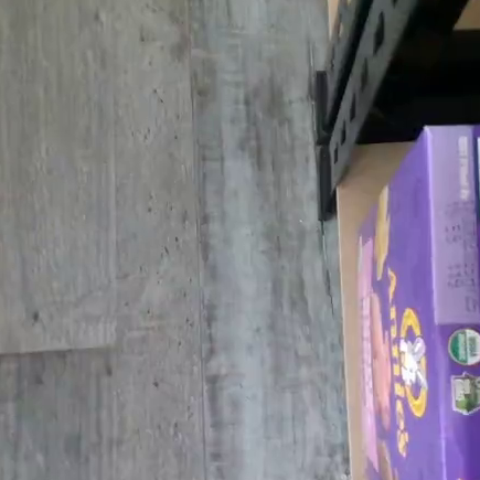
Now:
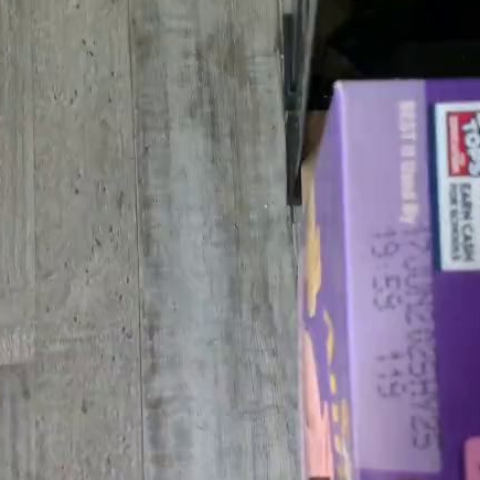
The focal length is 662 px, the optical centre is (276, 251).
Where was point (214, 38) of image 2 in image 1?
[259, 88]
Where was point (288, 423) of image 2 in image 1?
[320, 395]
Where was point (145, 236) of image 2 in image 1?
[204, 245]
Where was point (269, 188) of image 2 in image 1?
[304, 206]
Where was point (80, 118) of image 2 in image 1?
[152, 151]
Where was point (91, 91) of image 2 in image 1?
[160, 129]
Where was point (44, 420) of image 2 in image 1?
[123, 393]
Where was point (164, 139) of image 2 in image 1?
[220, 168]
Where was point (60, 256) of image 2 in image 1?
[136, 261]
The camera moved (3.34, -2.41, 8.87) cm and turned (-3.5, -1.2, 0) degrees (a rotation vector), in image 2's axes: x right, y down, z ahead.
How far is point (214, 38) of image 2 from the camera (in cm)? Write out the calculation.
Match in image 1: (259, 88)
Lens distortion: small
Corrected for the turn = (259, 88) rotated by (3.5, 1.2, 0) degrees = (273, 44)
Disparity in x = 273 − 214 = 59 px
Pixels from centre = 273 − 276 = -3 px
Depth = (focal length × move right − pixels from centre × move ahead) ÷ disparity = (662 × 3.34 − (-3) × 8.87) ÷ 59 = (2211.08 − (-26.61)) ÷ 59 = 2237.69 ÷ 59 = 37.9 cm
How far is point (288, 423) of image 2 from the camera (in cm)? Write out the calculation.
Match in image 1: (320, 395)
Lens distortion: small
Corrected for the turn = (320, 395) rotated by (3.5, 1.2, 0) degrees = (333, 353)
Disparity in y = 353 − 423 = -70 px
Pixels from centre = 353 − 251 = 102 px
Depth = (focal length × move down − pixels from centre × move ahead) ÷ disparity = (662 × (-2.41) − 102 × 8.87) ÷ (-70) = (-1595.42 − 904.74) ÷ (-70) = -2500.16 ÷ (-70) = 35.7 cm
